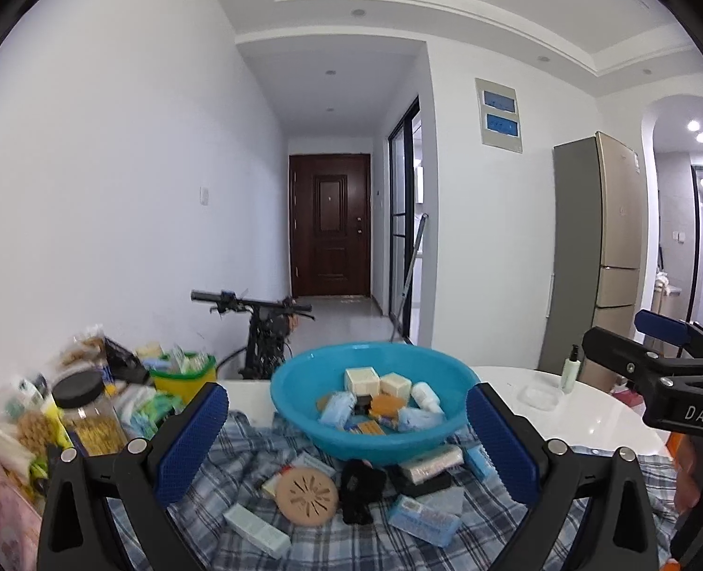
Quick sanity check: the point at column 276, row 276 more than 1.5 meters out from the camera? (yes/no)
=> Yes
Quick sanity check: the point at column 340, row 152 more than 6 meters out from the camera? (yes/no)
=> No
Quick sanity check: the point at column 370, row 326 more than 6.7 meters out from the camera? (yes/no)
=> No
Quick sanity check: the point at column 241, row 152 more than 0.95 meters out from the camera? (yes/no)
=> Yes
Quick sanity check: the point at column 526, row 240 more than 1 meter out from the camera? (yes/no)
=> Yes
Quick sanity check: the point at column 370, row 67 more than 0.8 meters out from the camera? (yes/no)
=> Yes
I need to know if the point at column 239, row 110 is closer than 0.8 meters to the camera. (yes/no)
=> No
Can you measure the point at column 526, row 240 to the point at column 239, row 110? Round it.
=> Approx. 2.1 meters
